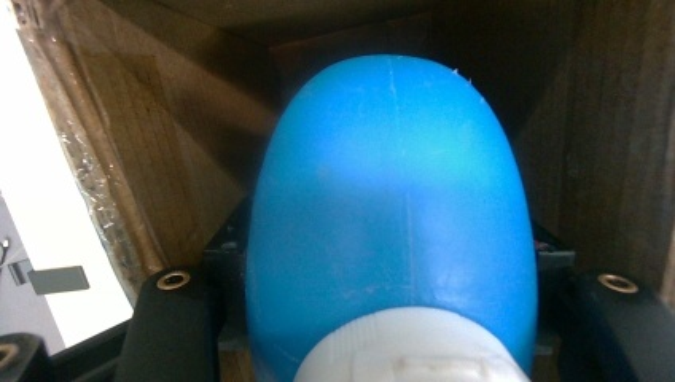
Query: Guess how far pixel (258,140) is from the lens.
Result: 5.9 inches
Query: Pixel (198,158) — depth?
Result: 3.9 inches
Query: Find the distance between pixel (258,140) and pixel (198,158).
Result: 2.1 inches
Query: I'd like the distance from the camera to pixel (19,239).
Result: 11.1 inches
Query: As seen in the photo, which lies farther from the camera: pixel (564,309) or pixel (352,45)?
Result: Pixel (352,45)
